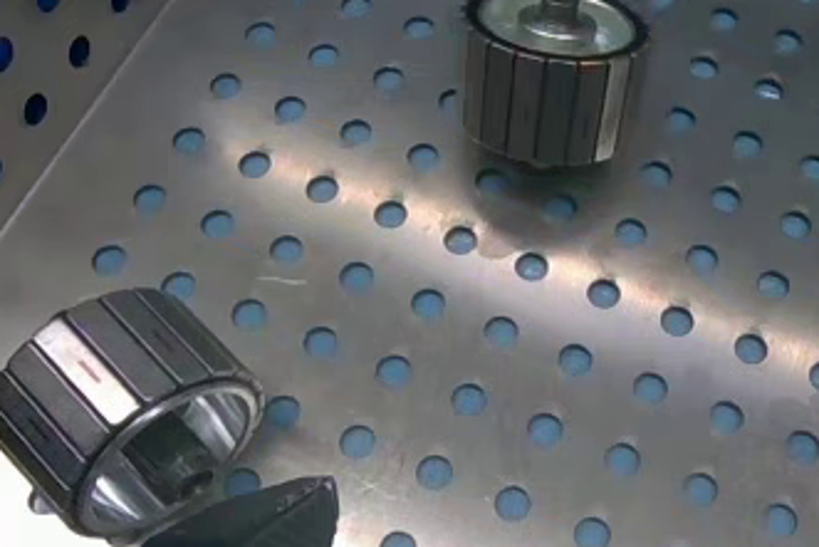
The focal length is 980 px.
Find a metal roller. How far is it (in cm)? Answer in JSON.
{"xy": [553, 50], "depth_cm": 19.6}
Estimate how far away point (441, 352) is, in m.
0.198
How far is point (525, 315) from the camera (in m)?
0.202
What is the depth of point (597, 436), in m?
0.192
